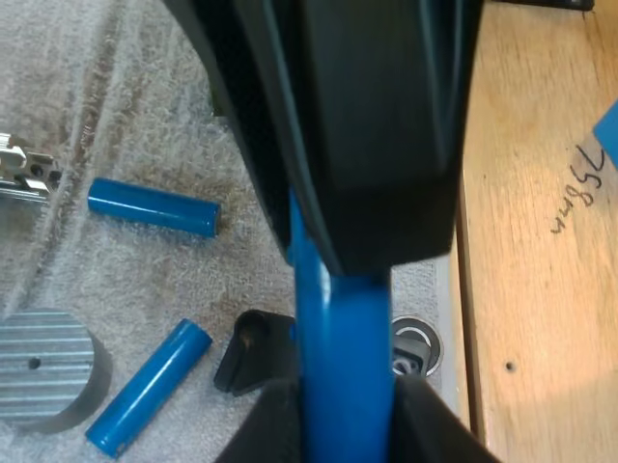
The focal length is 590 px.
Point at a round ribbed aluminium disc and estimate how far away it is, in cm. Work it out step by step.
Position in the image: (54, 366)
Edge pixels: (56, 310), (56, 431)
Span in pixels = 431 − 310 = 121 px
Physical span ≈ 5.2 cm
Distance from the camera = focal length × physical span / span in pixels = 590 × 5.2 / 121 = 25.4 cm
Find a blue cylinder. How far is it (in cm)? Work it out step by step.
Position in the image: (133, 407)
Edge pixels: (134, 375), (165, 401)
Span in pixels = √((165 − 134)² + (401 − 375)²) = 40 px
Physical span ≈ 1.7 cm
Distance from the camera = focal length × physical span / span in pixels = 590 × 1.7 / 40 = 25.1 cm
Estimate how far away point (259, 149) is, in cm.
11.3
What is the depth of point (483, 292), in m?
0.309
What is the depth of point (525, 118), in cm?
35.9
